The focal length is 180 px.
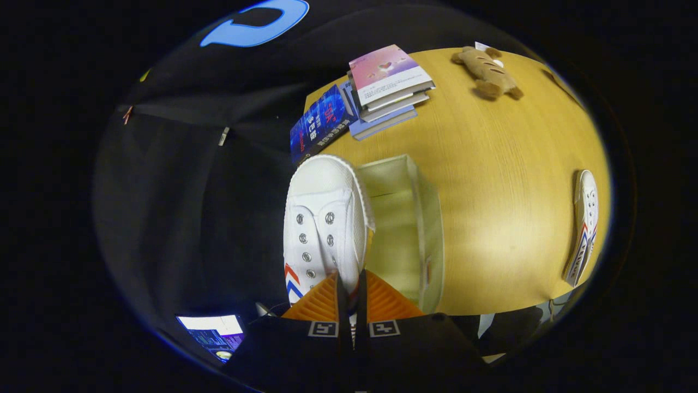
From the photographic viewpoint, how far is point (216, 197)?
661mm

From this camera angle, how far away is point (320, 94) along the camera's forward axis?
558 mm

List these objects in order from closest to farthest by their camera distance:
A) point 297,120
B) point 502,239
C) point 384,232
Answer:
1. point 502,239
2. point 384,232
3. point 297,120

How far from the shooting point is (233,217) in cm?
70.8

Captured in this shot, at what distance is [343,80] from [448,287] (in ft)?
2.386

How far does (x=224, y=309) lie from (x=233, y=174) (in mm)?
786

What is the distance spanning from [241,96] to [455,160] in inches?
35.75

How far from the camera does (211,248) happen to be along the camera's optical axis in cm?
60.7

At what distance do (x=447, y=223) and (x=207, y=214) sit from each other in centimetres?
90.6

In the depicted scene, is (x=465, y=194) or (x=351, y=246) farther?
(x=465, y=194)

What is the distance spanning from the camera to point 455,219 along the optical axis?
0.963 feet

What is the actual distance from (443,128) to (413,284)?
0.371 metres

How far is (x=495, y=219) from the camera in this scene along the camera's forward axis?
0.805ft

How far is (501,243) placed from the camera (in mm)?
232

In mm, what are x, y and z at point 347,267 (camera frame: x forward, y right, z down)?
(125, -4, 54)

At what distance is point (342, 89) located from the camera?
1.343 ft

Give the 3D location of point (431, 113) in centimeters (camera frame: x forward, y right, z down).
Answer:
(32.4, 17.4, -23.2)

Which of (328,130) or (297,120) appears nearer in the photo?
(328,130)

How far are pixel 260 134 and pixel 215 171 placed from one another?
13.14 inches

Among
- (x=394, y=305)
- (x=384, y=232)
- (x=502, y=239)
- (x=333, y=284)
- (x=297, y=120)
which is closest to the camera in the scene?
(x=394, y=305)

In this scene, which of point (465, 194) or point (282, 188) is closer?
point (465, 194)

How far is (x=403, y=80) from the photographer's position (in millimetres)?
263

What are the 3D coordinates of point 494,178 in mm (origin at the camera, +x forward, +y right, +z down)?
(249, 256, -53)
